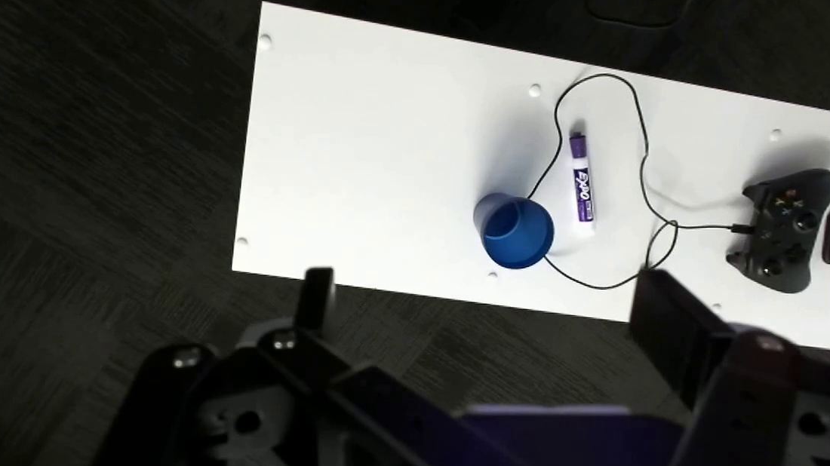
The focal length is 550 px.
### how wide would u say the blue cup at pixel x=514, y=222 is
[centimetres]
8.1

